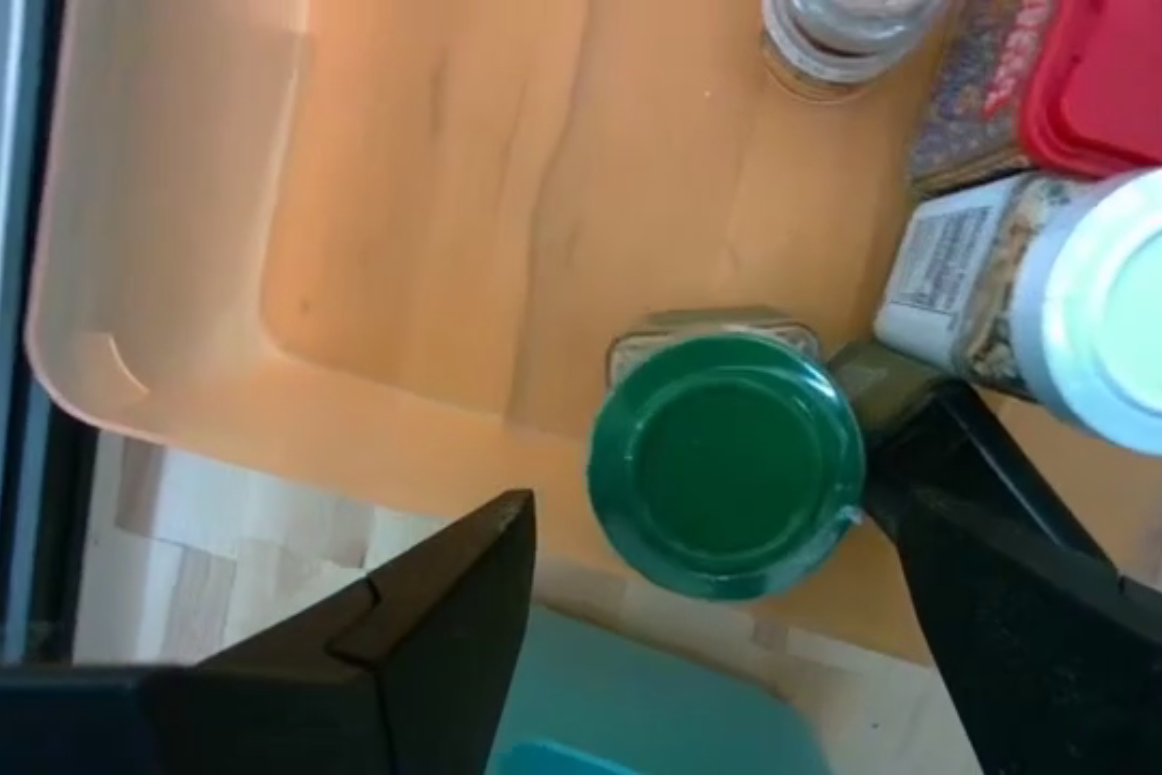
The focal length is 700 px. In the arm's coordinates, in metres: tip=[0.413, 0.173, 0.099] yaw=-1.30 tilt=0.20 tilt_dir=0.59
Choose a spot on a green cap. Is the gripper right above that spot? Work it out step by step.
Green cap: at (728, 453)
Spot straight below the gripper: (720, 515)
Offset right in the image: about 0.002 m
Offset up in the image: about 0.010 m
Image right, in the arm's axes = (cos(yaw), sin(yaw)) = (cos(-1.30), sin(-1.30)) = (0.267, -0.964)
Image up, in the arm's axes = (-sin(yaw), cos(yaw)) = (0.964, 0.267)
Move = offset right * image right + offset up * image up = 0.002 * (0.267, -0.964) + 0.010 * (0.964, 0.267) = (0.010, 0.001) m
Goal = tip + move = (0.413, 0.173) + (0.010, 0.001) = (0.423, 0.174) m
Length of the move = sqrt(0.010^2 + 0.001^2) = 0.010 m
Lined up (within 0.02 m)? 0.010 < 0.02, so yes
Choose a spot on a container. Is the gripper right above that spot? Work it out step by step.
Container: at (1120, 298)
Spot straight below the gripper: (720, 515)
Offset right in the image: about 0.059 m
Offset up in the image: about 0.033 m
Image right, in the arm's axes = (cos(yaw), sin(yaw)) = (cos(-1.30), sin(-1.30)) = (0.267, -0.964)
Image up, in the arm's axes = (-sin(yaw), cos(yaw)) = (0.964, 0.267)
Move = offset right * image right + offset up * image up = 0.059 * (0.267, -0.964) + 0.033 * (0.964, 0.267) = (0.048, -0.048) m
Goal = tip + move = (0.413, 0.173) + (0.048, -0.048) = (0.461, 0.125) m
Length of the move = sqrt(0.048^2 + (-0.048)^2) = 0.068 m
Lined up (within 0.02 m)? 0.068 >= 0.02, so no
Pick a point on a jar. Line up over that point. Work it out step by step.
Jar: at (833, 41)
Spot straight below the gripper: (720, 515)
Offset right in the image: about 0.027 m
Offset up in the image: about 0.091 m
Image right, in the arm's axes = (cos(yaw), sin(yaw)) = (cos(-1.30), sin(-1.30)) = (0.267, -0.964)
Image up, in the arm's axes = (-sin(yaw), cos(yaw)) = (0.964, 0.267)
Move = offset right * image right + offset up * image up = 0.027 * (0.267, -0.964) + 0.091 * (0.964, 0.267) = (0.095, -0.002) m
Goal = tip + move = (0.413, 0.173) + (0.095, -0.002) = (0.508, 0.171) m
Length of the move = sqrt(0.095^2 + (-0.002)^2) = 0.095 m
Lined up before moving (within 0.02 m)? 0.095 >= 0.02, so no
